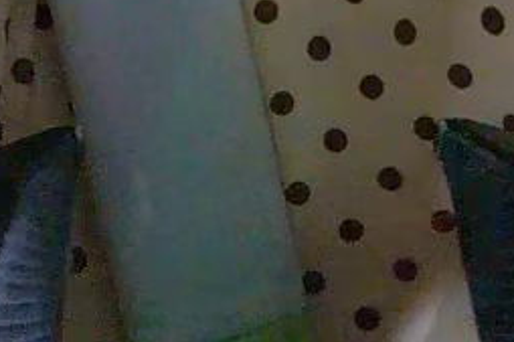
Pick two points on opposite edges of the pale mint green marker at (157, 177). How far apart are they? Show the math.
True size ≈ 2.4 cm
Edges: (96, 192), (273, 152)
Size in the image = √((273 − 96)² + (192 − 152)²) = 181 px
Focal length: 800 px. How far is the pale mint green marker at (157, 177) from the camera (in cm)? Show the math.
Depth = focal length × true size / size in the image = 800 × 2.4 / 181 = 10.6 cm
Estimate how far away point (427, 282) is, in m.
0.115
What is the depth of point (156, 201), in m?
0.105
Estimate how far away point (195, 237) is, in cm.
10.6
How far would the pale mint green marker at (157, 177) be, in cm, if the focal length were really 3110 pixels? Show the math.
Depth = focal length × true size / size in the image = 3110 × 2.4 / 181 = 41.2 cm
